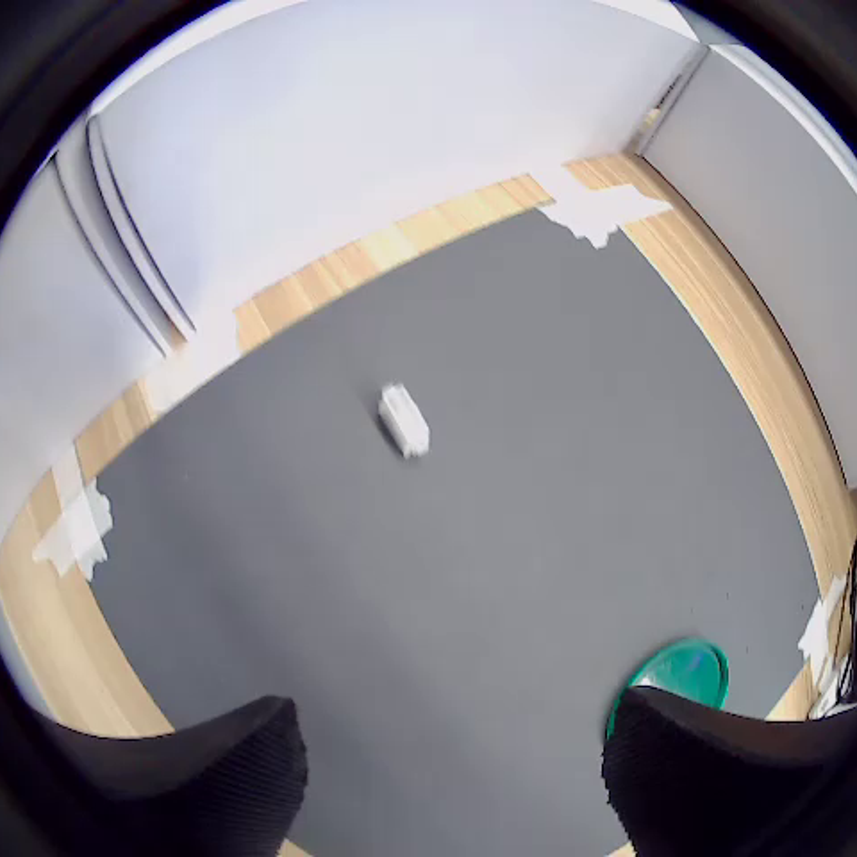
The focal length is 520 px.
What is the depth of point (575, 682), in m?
0.214
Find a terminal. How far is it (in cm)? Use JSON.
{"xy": [404, 422], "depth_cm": 21.3}
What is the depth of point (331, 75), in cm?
12.1
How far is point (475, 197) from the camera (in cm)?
27.3
